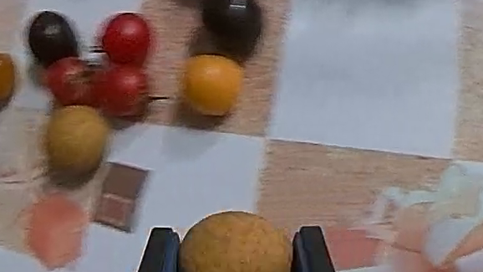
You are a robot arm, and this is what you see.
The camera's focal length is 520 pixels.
[request] If this photo were converted to a disparity image with closer points shown lighter, which would be darker, the red tomato at x=127, y=37 or the yellowish speckled fruit at x=234, y=255?
[A] the red tomato [B] the yellowish speckled fruit
[reply] [A] the red tomato
[request] Suppose another picture is butted against this photo's right edge. Is the red tomato at x=127, y=37 nearer that shared border than the opposite edge?
[A] no [B] yes
[reply] [A] no
[request] Comparing closeness to the camera, which of these claims is a mistake: the yellowish speckled fruit at x=234, y=255 is nearer or the red tomato at x=127, y=37 is nearer?
[A] the yellowish speckled fruit is nearer [B] the red tomato is nearer
[reply] [B] the red tomato is nearer
[request] If a grasp were aimed at the exact centre of this view, on which side of the red tomato at x=127, y=37 would the gripper close, right or left?
[A] right [B] left
[reply] [A] right
[request] With a gradient filter shading the lower part of the frame, which of the red tomato at x=127, y=37 or the yellowish speckled fruit at x=234, y=255 receives heavier shading?
[A] the red tomato [B] the yellowish speckled fruit
[reply] [B] the yellowish speckled fruit
